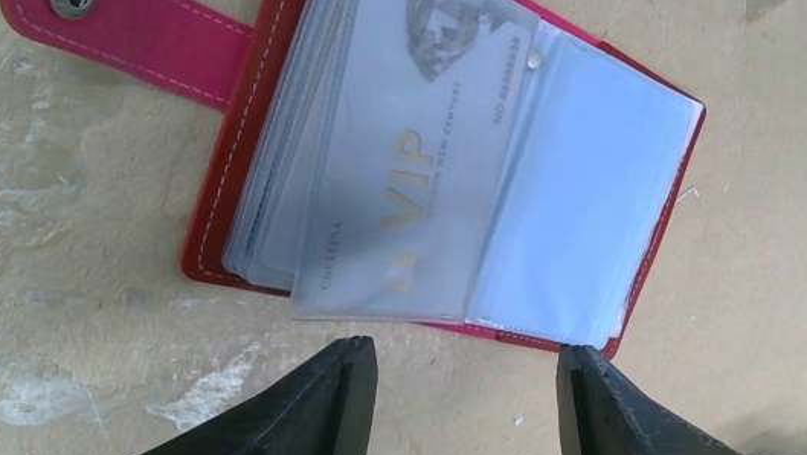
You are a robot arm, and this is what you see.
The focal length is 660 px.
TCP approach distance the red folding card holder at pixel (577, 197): 8 centimeters
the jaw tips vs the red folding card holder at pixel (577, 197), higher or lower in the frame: Lower
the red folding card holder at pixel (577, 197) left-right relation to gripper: Right
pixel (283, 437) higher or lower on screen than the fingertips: Lower
